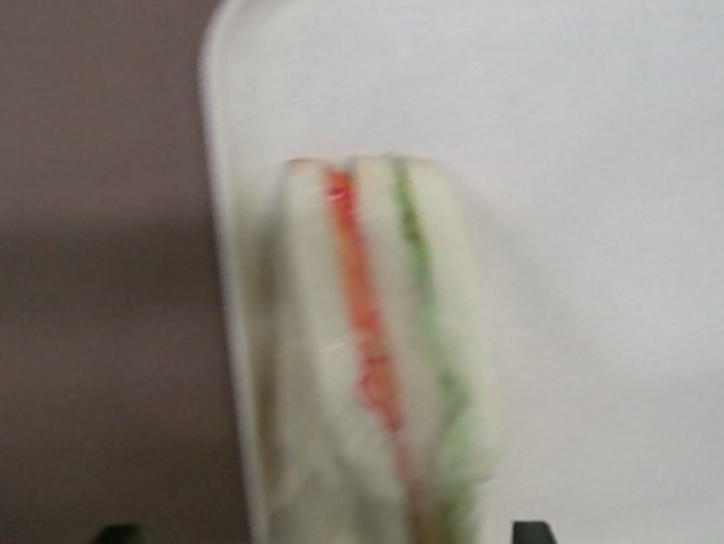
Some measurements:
Give me the depth of the surface at (692,455). No need to be exact.
27 centimetres
Which sits closer to the camera, the small triangular white-bread sandwich located at (385,424) or the surface at (487,391), in this frame?
the small triangular white-bread sandwich located at (385,424)
Estimate the camera's range to the surface at (665,307). No need to be exact.
26 centimetres
what is distance of the surface at (356,107) to the camera
No need to be exact.
25 centimetres
How far into the scene is the surface at (95,199), counting from the camera? No need to be exact.
26 centimetres
Is the surface at (630,76) in excess of 60 centimetres from the lens? (yes/no)
no
What's the depth of the surface at (146,209) in this frame? No need to be exact.
26 centimetres
